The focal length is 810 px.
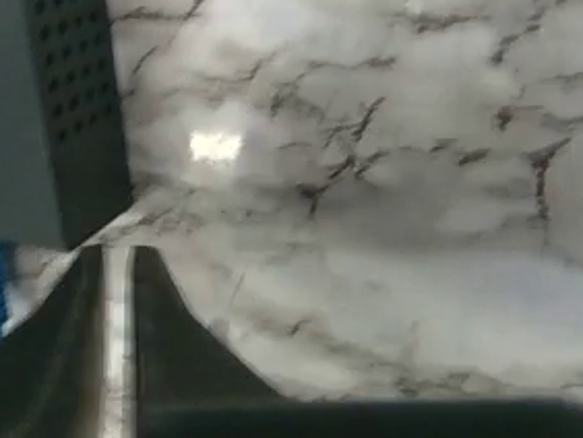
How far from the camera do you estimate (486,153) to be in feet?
0.46

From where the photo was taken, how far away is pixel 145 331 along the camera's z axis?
0.328 feet

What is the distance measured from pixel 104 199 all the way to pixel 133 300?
0.06 meters

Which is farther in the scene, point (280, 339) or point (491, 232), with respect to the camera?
point (280, 339)

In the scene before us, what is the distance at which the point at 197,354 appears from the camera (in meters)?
0.09

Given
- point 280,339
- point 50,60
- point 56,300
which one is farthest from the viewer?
point 280,339

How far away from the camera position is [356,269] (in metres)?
0.16

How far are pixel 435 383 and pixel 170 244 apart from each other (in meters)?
0.06

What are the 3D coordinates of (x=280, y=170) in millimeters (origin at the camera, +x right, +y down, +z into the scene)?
(-3, -9, 158)

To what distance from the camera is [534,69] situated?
0.13m

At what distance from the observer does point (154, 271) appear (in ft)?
0.42

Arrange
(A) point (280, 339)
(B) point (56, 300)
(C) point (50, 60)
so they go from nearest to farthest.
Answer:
(B) point (56, 300) → (C) point (50, 60) → (A) point (280, 339)

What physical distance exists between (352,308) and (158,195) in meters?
0.05

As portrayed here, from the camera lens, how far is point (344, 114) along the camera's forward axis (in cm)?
14.8

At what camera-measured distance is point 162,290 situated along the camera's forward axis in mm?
117

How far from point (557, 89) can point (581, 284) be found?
33 mm

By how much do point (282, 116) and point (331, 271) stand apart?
3.2 centimetres

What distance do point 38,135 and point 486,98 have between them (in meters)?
0.08

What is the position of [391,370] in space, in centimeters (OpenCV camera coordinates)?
(1.9, 2.9, 16.7)

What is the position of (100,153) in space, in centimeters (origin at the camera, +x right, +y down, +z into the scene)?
(-3.9, -1.3, 16.1)

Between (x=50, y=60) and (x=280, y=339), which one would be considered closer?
(x=50, y=60)

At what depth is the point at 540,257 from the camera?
0.474ft

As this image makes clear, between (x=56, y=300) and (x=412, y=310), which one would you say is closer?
(x=56, y=300)
